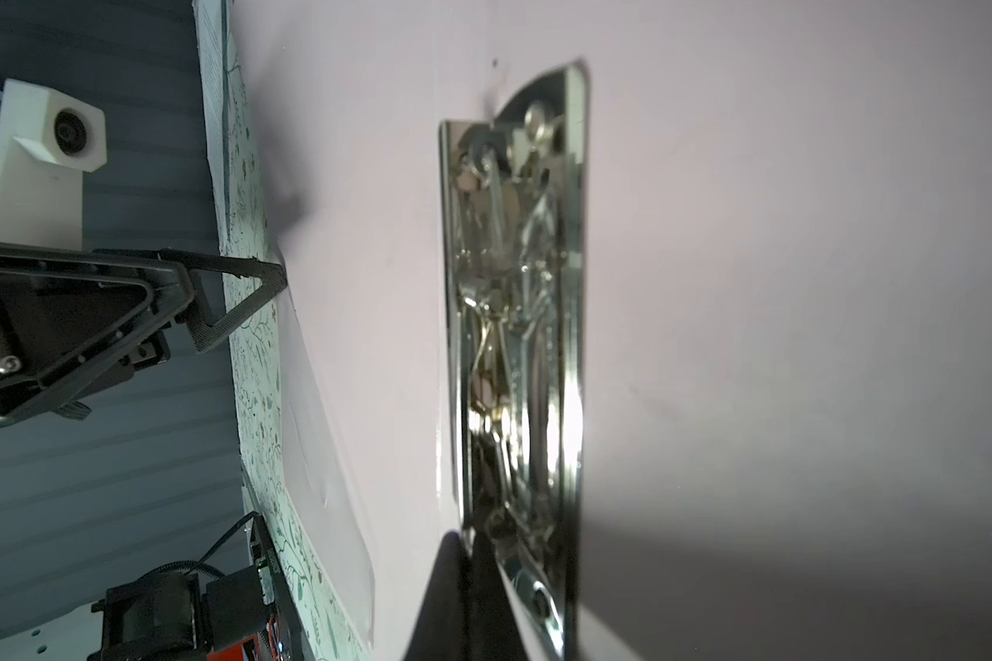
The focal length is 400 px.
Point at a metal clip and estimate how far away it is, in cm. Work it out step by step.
Pixel: (525, 420)
Edge pixels: (508, 578), (513, 97)
Size in the image = √((513 − 508)² + (578 − 97)²) = 481 px
True size ≈ 9.5 cm
Distance from the camera = focal length × true size ÷ size in the image = 400 × 9.5 ÷ 481 = 7.9 cm
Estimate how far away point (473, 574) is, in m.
0.08
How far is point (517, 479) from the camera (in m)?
0.09
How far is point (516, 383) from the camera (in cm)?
8.4
